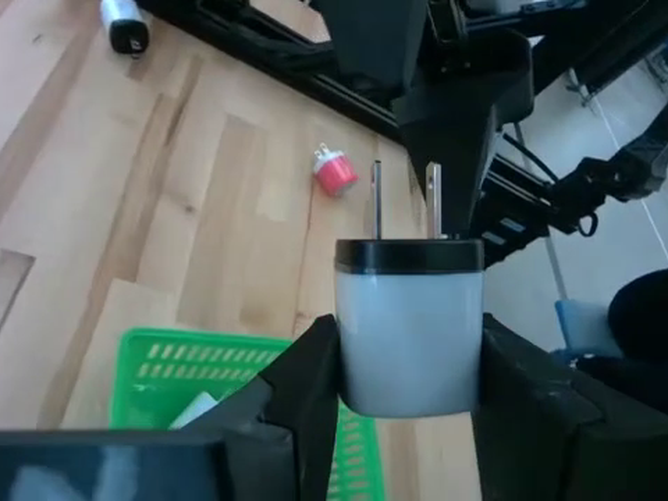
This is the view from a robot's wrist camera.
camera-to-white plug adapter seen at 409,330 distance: 3.2 inches
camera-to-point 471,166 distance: 6.5 inches
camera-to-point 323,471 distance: 3.1 inches
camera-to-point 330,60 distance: 19.2 inches
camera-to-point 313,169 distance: 17.9 inches
